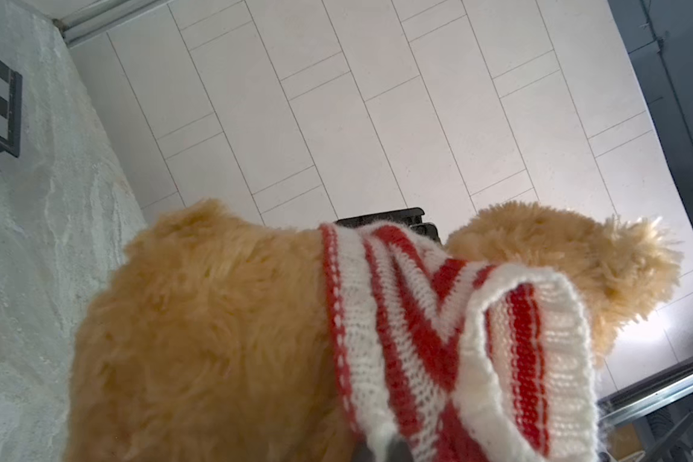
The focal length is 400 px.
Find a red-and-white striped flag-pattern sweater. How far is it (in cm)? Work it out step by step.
Pixel: (462, 342)
Edge pixels: (343, 401), (593, 378)
Span in the image = √((593 - 343)² + (401 - 378)²) = 251 px
Actual span ≈ 6.4 cm
Distance from the camera = focal length × actual span / span in the image = 400 × 6.4 / 251 = 10.2 cm
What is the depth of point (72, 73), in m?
0.668
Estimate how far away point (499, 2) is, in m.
0.778
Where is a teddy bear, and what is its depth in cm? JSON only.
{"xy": [225, 370], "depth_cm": 10.7}
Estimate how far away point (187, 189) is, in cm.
76.8
